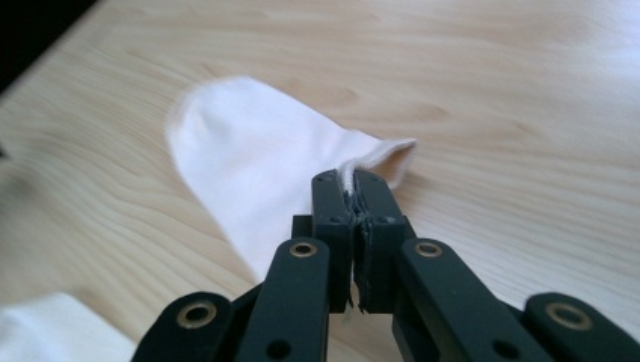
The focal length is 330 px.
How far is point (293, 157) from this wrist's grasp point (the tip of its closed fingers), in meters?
0.064

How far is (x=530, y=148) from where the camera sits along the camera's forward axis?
13.2 centimetres

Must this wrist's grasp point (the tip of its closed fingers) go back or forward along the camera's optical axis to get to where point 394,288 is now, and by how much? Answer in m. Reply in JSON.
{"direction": "back", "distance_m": 0.036}

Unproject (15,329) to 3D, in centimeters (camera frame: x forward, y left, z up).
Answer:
(18.2, 16.9, -8.3)

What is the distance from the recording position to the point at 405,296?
0.072m

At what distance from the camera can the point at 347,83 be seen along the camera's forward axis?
187 millimetres

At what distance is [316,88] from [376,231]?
138mm

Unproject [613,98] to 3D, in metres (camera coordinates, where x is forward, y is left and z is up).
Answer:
(0.130, -0.118, 0.033)

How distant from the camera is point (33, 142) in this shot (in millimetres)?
289

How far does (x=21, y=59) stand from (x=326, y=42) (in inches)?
18.33

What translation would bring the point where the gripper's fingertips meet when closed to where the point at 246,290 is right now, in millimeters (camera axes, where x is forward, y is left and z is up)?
(26, 39, -40)

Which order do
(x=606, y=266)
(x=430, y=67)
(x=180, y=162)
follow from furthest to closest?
(x=180, y=162) > (x=430, y=67) > (x=606, y=266)

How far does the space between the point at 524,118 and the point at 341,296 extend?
0.378 ft

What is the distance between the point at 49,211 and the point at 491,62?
294 millimetres

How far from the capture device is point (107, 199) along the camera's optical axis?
0.212m

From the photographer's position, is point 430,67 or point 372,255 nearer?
point 372,255

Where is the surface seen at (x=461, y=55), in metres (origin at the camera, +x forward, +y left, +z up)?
(0.169, -0.073, 0.065)

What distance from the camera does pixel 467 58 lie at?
0.166m

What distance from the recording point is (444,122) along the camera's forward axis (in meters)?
0.152

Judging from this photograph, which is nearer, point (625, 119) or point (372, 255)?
point (372, 255)

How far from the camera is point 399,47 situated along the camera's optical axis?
0.187 m

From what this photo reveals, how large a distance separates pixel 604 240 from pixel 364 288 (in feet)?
0.293

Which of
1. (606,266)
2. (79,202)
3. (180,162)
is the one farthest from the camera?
(79,202)

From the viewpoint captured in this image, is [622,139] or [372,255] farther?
[622,139]

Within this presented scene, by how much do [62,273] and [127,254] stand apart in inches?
1.92

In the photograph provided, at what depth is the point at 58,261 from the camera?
0.654 ft

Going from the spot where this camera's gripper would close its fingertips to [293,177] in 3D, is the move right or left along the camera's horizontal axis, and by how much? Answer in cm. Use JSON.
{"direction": "left", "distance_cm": 2.2}
